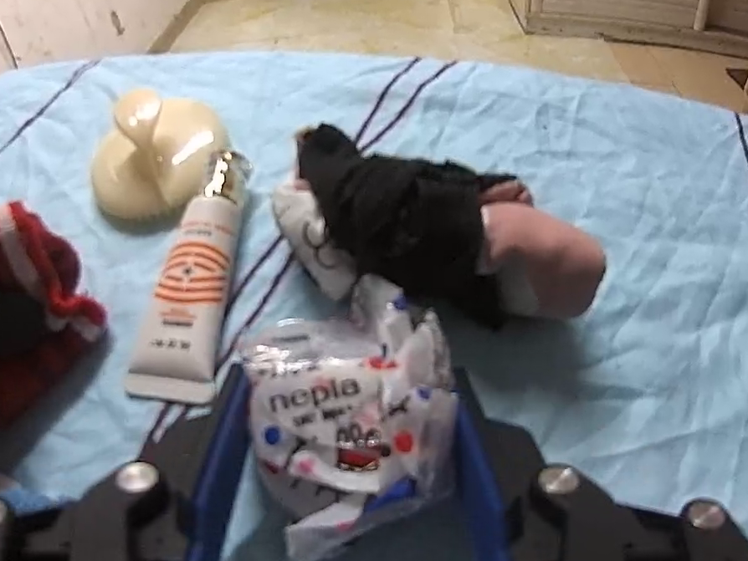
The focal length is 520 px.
When the white plastic wrapper @ (353, 406) is moved to the cloth @ (4, 248), does it go right or left in the photo? Left.
quick one: in the image, would the cloth @ (4, 248) go down or up to get to the white plastic wrapper @ (353, 406)? Down.
Check this for me: is the white plastic wrapper @ (353, 406) narrower than 9 cm? Yes or no? Yes.
